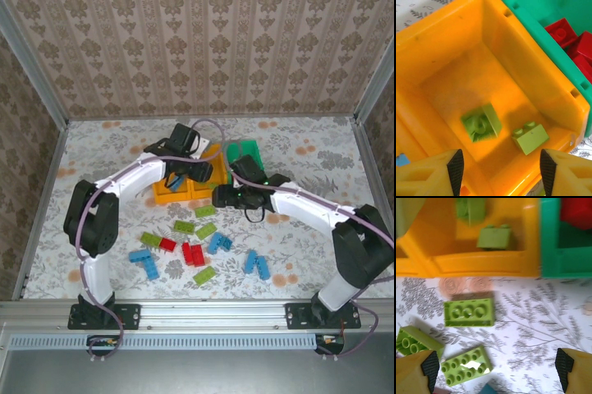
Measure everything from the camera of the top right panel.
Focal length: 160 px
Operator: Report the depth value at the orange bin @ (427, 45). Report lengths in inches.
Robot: I'd say 5.7 in.
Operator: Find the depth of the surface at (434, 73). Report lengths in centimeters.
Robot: Maybe 19.4 cm.
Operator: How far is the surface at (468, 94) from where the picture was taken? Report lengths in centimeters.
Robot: Around 19.6 cm.
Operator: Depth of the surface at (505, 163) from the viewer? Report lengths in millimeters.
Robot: 188 mm or so.
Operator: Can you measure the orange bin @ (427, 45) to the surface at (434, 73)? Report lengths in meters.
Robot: Close to 0.053 m.
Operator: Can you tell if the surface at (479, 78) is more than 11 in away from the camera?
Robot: no
